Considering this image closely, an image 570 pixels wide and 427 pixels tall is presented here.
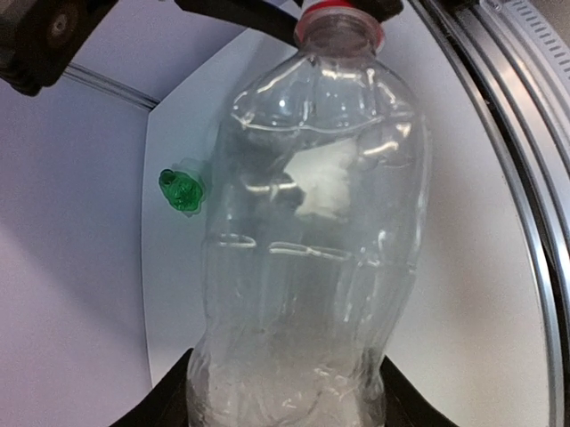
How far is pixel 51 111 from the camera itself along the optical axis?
553mm

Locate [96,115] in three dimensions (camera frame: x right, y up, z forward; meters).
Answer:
(-0.484, 0.246, 0.662)

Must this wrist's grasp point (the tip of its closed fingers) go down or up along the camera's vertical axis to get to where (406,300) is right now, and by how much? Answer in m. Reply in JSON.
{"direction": "down", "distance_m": 0.046}

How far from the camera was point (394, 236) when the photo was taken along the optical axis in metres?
0.306

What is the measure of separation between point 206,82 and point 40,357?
672 millimetres

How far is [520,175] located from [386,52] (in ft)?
0.804

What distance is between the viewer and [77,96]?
623 mm

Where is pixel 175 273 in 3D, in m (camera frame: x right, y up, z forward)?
(-0.206, -0.123, 0.552)

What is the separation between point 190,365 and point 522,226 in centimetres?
31.4

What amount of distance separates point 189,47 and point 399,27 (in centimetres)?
51.6

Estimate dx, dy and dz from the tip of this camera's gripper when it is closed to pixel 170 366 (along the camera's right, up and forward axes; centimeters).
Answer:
(-22.3, -25.8, 42.6)

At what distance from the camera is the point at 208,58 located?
27.73 inches

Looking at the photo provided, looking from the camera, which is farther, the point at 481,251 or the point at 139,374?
the point at 139,374

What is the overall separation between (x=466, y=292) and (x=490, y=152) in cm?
15.1

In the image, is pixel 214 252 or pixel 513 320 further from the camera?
pixel 214 252

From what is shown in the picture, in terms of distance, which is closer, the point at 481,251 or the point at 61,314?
the point at 481,251

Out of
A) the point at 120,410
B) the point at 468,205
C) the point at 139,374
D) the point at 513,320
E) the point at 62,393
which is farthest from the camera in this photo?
the point at 139,374

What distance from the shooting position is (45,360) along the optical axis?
1.321 feet

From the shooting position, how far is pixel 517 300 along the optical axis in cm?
22.9

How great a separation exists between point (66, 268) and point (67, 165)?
23.3 cm

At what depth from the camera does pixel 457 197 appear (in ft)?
0.945

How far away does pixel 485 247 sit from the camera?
26.0cm

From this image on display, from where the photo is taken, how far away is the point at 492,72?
276 millimetres

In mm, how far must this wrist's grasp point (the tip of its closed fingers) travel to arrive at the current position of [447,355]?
259

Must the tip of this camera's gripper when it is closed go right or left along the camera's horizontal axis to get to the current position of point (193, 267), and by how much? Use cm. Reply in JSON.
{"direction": "left", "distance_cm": 16.0}

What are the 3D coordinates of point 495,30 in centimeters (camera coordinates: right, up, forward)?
(27.2, 22.9, 27.4)

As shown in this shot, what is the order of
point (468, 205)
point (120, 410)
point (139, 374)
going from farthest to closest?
1. point (139, 374)
2. point (120, 410)
3. point (468, 205)
